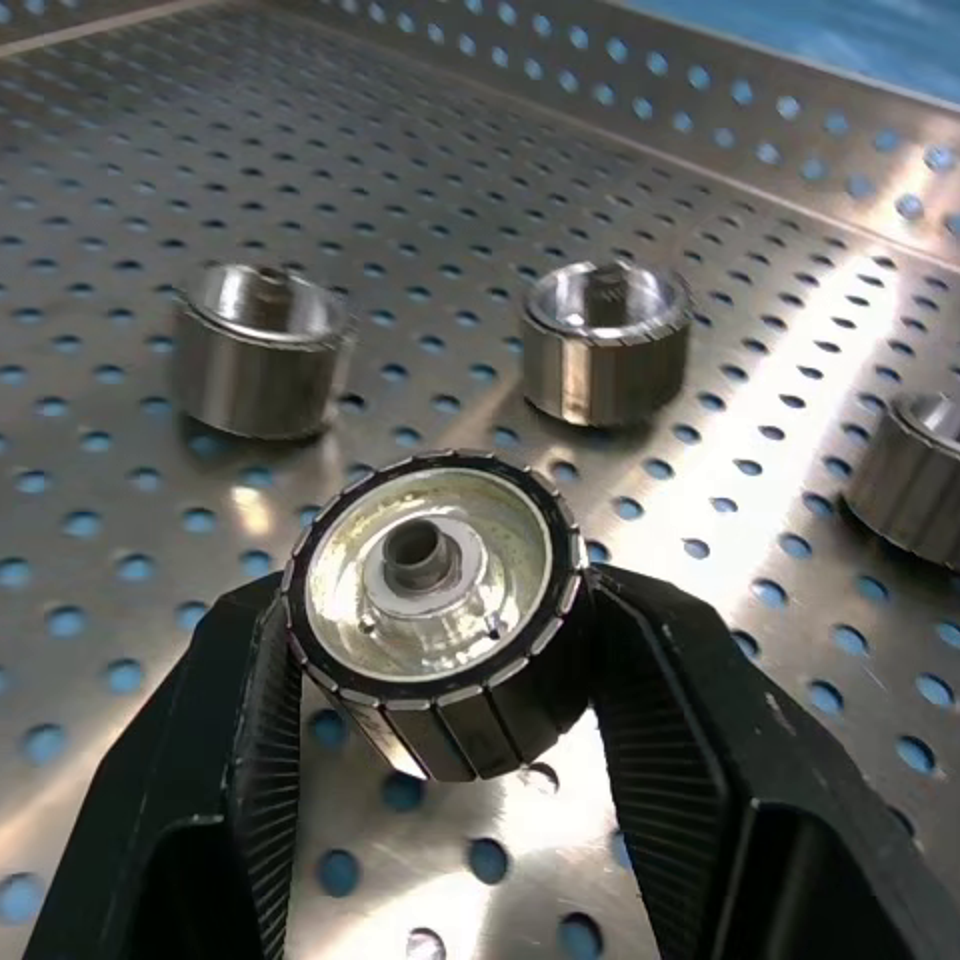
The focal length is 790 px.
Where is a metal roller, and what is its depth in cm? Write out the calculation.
Pixel: (607, 325)
Opposite edges: (525, 344), (687, 344)
Size in the image = 687 − 525 = 162 px
Actual size ≈ 3.3 cm
Depth = focal length × actual size ÷ size in the image = 790 × 3.3 ÷ 162 = 16.1 cm
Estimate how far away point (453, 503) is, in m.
0.111
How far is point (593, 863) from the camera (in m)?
0.110
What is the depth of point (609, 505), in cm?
16.1
